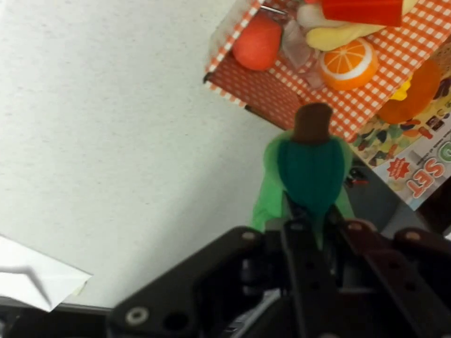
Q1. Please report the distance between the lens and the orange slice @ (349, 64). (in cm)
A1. approximately 34.9 centimeters

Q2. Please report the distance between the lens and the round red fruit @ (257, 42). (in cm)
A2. approximately 32.7 centimeters

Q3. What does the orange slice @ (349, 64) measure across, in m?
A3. approximately 0.056 meters

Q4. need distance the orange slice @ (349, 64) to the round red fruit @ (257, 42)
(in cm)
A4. approximately 9.8 centimeters

